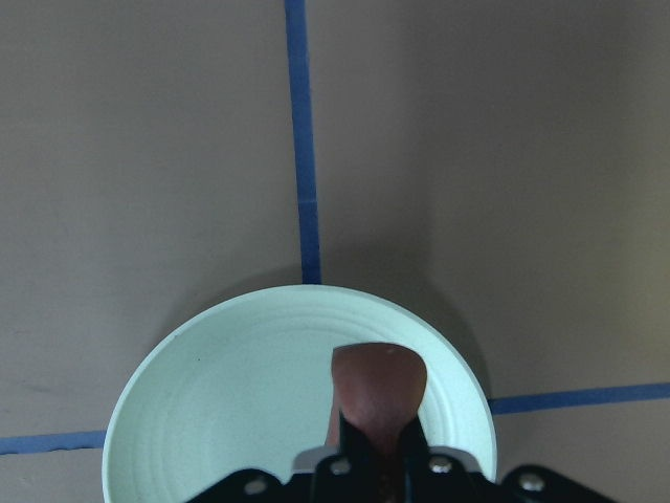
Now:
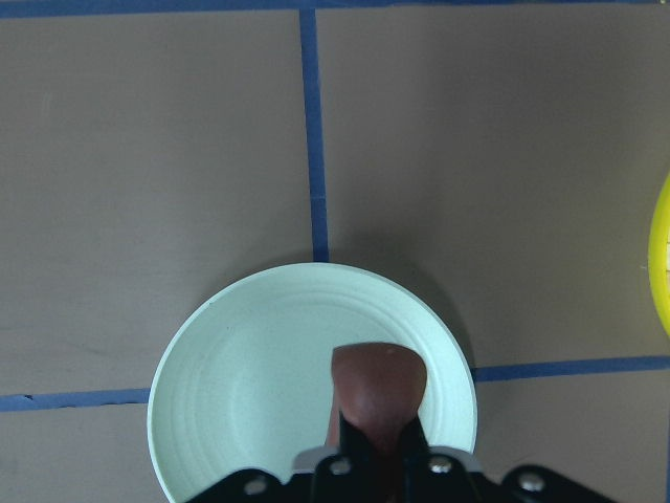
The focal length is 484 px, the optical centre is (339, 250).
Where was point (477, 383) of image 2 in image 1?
[496, 414]
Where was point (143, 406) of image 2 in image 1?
[100, 451]
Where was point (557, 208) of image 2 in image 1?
[592, 212]
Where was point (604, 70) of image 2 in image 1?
[653, 46]
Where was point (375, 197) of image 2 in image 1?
[376, 201]
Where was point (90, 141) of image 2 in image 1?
[21, 133]
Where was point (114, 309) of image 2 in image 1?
[60, 339]
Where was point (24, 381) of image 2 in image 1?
out of view
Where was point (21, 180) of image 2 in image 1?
out of view
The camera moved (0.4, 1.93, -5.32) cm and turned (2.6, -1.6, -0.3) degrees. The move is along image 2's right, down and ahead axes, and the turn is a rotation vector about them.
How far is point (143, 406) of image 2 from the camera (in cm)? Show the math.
In image 1: (100, 451)
Lens distortion: small
Corrected for the turn = (100, 451) rotated by (-2.6, 1.6, 0.3) degrees = (111, 473)
Disparity in y = 473 - 406 = 67 px
Pixels from centre = 473 - 250 = 223 px
Depth = (focal length * move down - pixels from centre * move ahead) / disparity = (484 * 1.93 - 223 * (-5.32)) / 67 = (934.12 - (-1186.36)) / 67 = 2120.48 / 67 = 31.6 cm
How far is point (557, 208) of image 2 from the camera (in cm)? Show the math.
In image 1: (592, 212)
Lens distortion: small
Corrected for the turn = (592, 212) rotated by (-2.6, 1.6, 0.3) degrees = (609, 235)
Disparity in x = 609 - 557 = 52 px
Pixels from centre = 609 - 339 = 270 px
Depth = (focal length * move right - pixels from centre * move ahead) / disparity = (484 * 0.4 - 270 * (-5.32)) / 52 = (193.6 - (-1436.4)) / 52 = 1630 / 52 = 31.3 cm
